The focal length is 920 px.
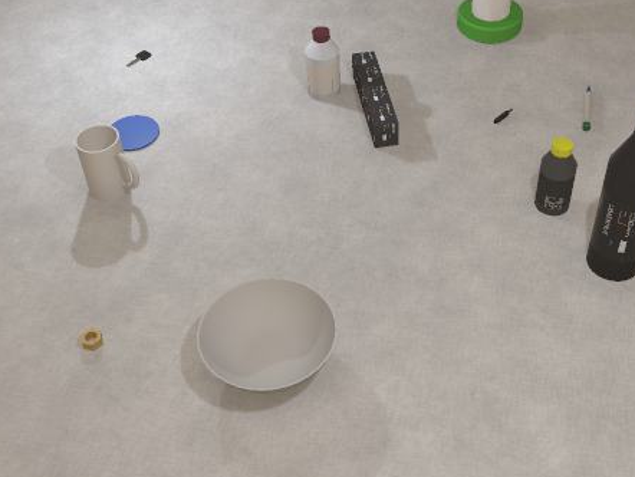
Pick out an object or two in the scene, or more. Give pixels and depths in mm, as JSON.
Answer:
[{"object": "mug", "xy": [105, 164], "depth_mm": 1406}, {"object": "bottle", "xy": [322, 66], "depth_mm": 1551}, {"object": "box", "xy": [375, 99], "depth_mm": 1528}]

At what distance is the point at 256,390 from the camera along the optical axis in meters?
1.140

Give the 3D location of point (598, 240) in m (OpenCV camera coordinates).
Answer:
(0.389, 0.003, 1.269)

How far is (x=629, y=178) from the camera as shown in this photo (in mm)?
1164

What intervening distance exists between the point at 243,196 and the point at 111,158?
208mm

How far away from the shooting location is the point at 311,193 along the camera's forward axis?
145.1 cm

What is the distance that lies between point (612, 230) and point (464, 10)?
65.1cm

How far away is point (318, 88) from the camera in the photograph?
5.206ft

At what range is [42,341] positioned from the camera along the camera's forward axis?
128.0 cm

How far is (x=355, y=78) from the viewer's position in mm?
1620

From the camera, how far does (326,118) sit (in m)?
1.574

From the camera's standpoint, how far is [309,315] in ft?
4.114

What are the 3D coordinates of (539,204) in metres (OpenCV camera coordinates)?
(0.337, -0.051, 1.393)
